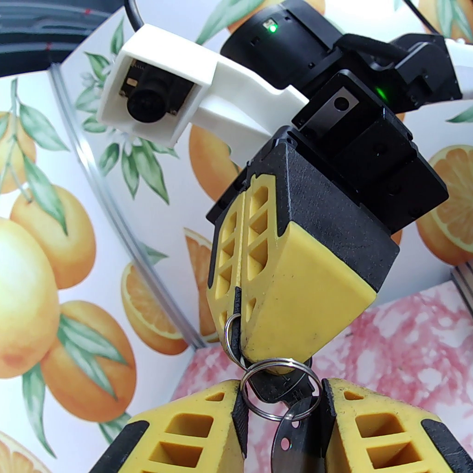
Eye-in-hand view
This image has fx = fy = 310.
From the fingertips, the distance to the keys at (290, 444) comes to 0.023m.
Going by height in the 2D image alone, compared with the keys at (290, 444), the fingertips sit higher.
